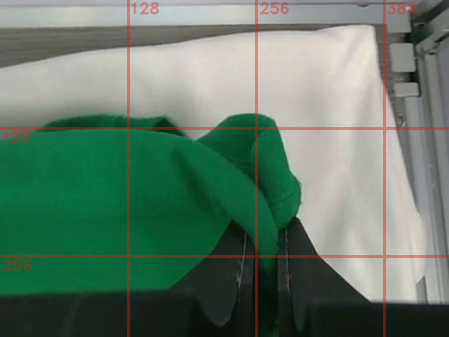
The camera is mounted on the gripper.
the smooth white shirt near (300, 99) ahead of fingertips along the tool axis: 0.13 m
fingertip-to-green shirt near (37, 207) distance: 0.08 m
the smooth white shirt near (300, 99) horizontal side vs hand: right
